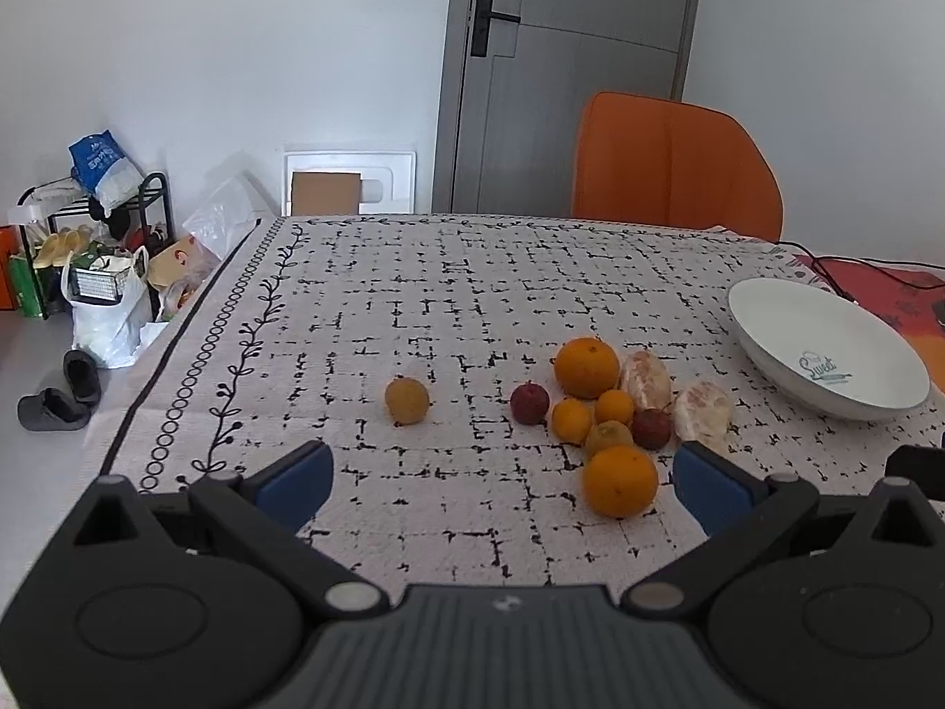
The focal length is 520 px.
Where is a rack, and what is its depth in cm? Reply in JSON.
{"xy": [153, 191], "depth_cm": 145.4}
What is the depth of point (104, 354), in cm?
127.8
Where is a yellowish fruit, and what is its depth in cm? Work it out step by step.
Position in the image: (571, 421)
Edge pixels: (566, 442), (576, 400)
Size in the image = √((576 − 566)² + (442 − 400)²) = 43 px
Actual size ≈ 2.6 cm
Depth = focal length × actual size / size in the image = 520 × 2.6 / 43 = 31.4 cm
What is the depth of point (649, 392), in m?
0.32
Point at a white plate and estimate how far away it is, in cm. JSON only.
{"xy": [815, 343], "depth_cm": 42.6}
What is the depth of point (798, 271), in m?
0.58
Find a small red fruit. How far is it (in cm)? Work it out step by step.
Position in the image: (528, 399)
Edge pixels: (529, 382), (529, 425)
Size in the image = 425 − 382 = 43 px
Actual size ≈ 2.5 cm
Depth = focal length × actual size / size in the image = 520 × 2.5 / 43 = 30.2 cm
